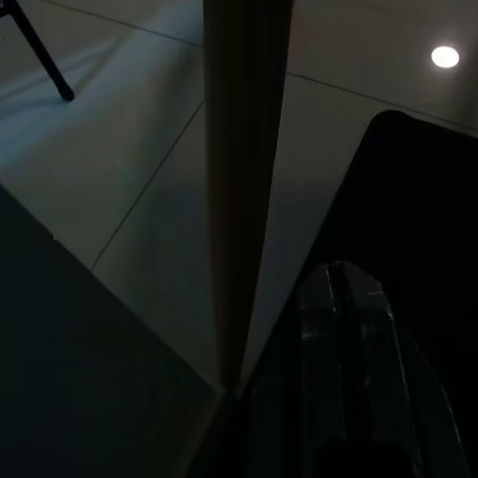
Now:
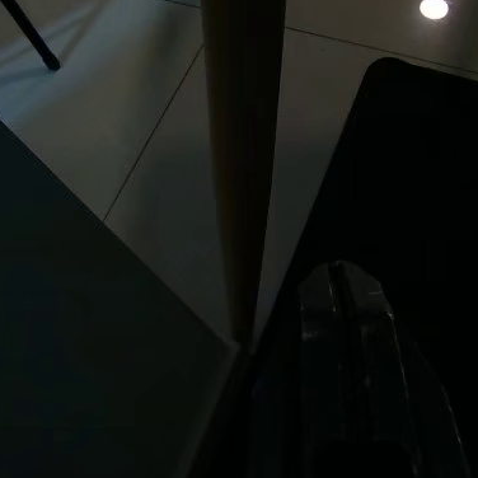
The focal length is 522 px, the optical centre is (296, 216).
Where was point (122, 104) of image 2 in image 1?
[131, 138]
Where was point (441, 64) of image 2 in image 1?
[444, 119]
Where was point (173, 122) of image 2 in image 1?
[179, 159]
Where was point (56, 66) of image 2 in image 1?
[70, 97]
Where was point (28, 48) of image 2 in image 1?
[45, 79]
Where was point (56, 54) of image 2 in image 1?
[71, 85]
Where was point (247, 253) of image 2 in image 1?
[236, 301]
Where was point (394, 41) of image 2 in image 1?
[400, 94]
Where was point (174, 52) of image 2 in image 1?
[186, 91]
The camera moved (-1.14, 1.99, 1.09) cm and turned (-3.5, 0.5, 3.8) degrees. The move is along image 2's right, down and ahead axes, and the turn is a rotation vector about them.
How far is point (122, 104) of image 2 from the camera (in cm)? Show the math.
In image 1: (131, 138)
Lens distortion: small
With the camera's turn undone = (131, 138) rotated by (3.5, -0.5, -3.8) degrees = (118, 116)
Parallax in y = 116 - 104 = 12 px
Pixels from centre = 116 - 216 = -100 px
Depth = (focal length * move down - pixels from centre * move ahead) / parallax = (522 * 1.99 - (-100) * 1.09) / 12 = (1038.78 - (-109)) / 12 = 1147.78 / 12 = 95.6 cm
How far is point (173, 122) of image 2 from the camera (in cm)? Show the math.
In image 1: (179, 159)
Lens distortion: small
With the camera's turn undone = (179, 159) rotated by (3.5, -0.5, -3.8) degrees = (169, 134)
Parallax in y = 134 - 122 = 12 px
Pixels from centre = 134 - 216 = -82 px
Depth = (focal length * move down - pixels from centre * move ahead) / parallax = (522 * 1.99 - (-82) * 1.09) / 12 = (1038.78 - (-89.38)) / 12 = 1128.16 / 12 = 94.0 cm
